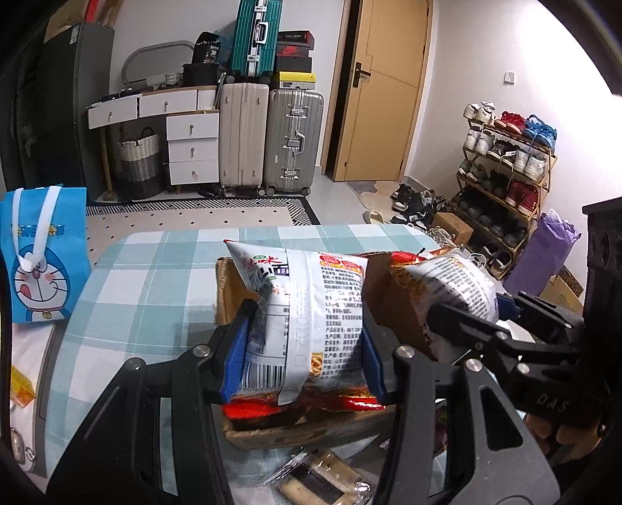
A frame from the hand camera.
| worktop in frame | Yes. |
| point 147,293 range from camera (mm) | 346 |
